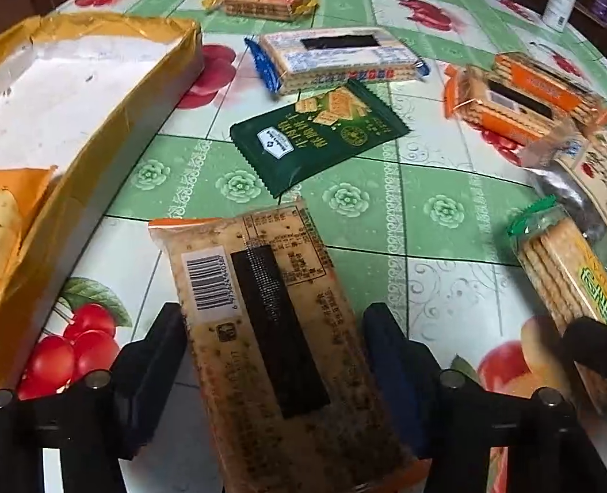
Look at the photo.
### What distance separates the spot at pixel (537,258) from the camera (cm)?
12.6 centimetres.

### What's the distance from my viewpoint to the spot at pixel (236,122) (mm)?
188 millimetres.

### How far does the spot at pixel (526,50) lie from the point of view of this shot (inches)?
12.2 inches.

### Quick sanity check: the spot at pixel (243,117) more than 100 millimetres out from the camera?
Yes.

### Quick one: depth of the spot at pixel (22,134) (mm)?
171 millimetres.

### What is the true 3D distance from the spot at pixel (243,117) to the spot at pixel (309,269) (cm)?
11.6 centimetres.

